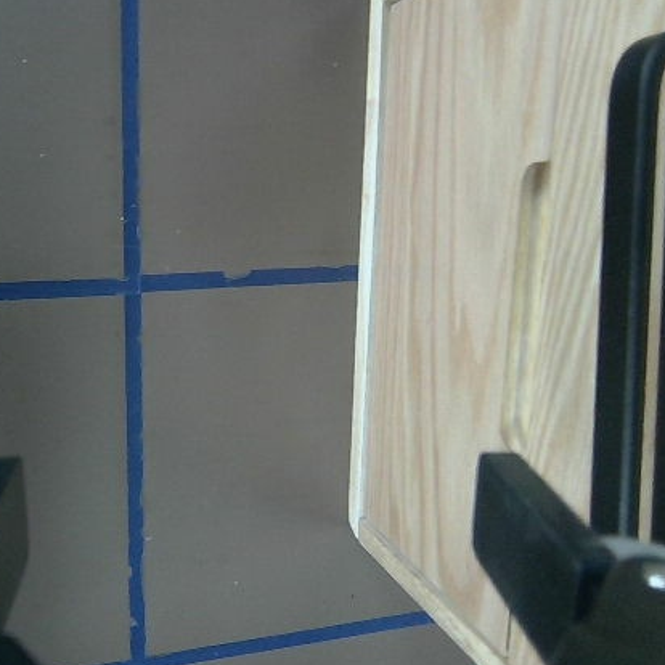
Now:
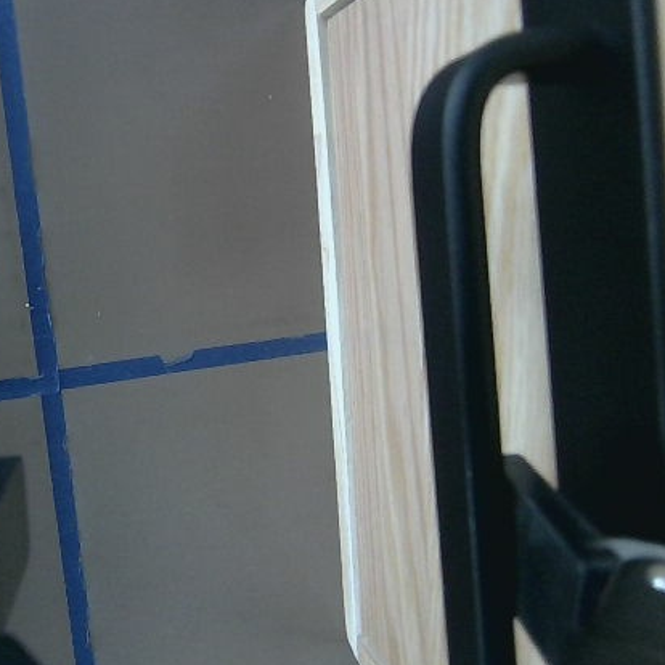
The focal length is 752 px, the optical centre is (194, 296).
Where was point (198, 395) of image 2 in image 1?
[251, 308]
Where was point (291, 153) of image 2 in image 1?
[346, 113]
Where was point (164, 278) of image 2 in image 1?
[234, 207]
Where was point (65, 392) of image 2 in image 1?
[143, 295]
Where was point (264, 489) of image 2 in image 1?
[295, 390]
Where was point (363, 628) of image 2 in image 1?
[366, 507]
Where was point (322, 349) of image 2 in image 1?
[353, 278]
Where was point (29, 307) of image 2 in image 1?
[123, 220]
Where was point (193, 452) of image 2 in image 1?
[242, 354]
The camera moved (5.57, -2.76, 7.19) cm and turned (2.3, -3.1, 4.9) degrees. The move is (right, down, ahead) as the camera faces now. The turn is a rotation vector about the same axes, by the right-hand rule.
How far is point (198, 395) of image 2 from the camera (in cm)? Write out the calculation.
In image 1: (251, 308)
Lens distortion: small
With the camera's turn undone = (251, 308) rotated by (-2.3, 3.1, -4.9) degrees = (294, 332)
Parallax in x = 294 - 198 = 96 px
Pixels from centre = 294 - 194 = 100 px
Depth = (focal length * move right - pixels from centre * move ahead) / parallax = (752 * 5.57 - 100 * 7.19) / 96 = (4188.64 - 719) / 96 = 3469.64 / 96 = 36.1 cm
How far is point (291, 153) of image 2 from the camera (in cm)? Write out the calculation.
In image 1: (346, 113)
Lens distortion: small
With the camera's turn undone = (346, 113) rotated by (-2.3, 3.1, -4.9) degrees = (372, 129)
Parallax in x = 372 - 291 = 81 px
Pixels from centre = 372 - 194 = 178 px
Depth = (focal length * move right - pixels from centre * move ahead) / parallax = (752 * 5.57 - 178 * 7.19) / 81 = (4188.64 - 1279.82) / 81 = 2908.82 / 81 = 35.9 cm
